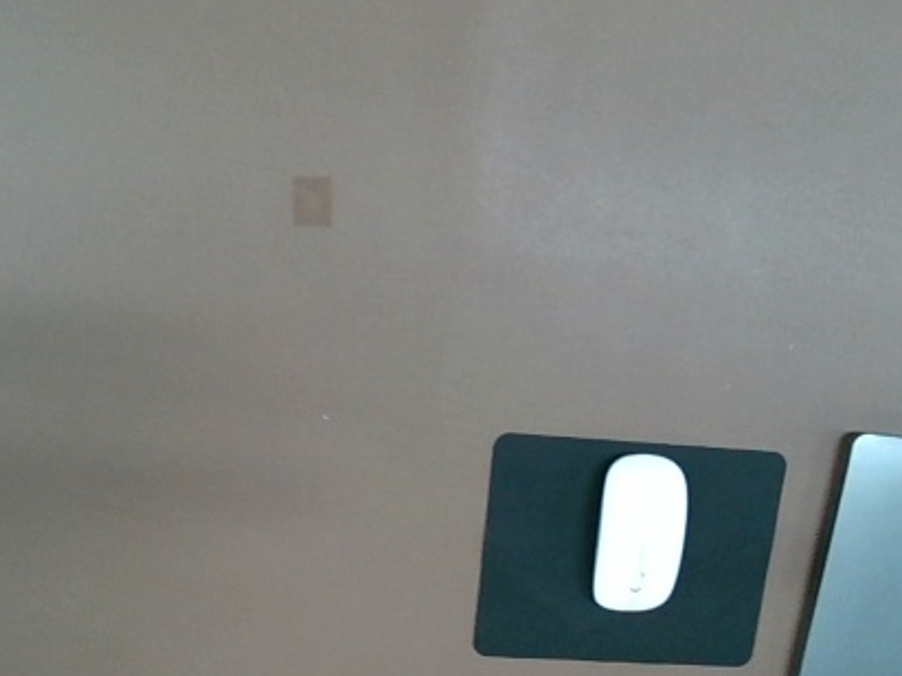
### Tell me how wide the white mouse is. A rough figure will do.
6 cm

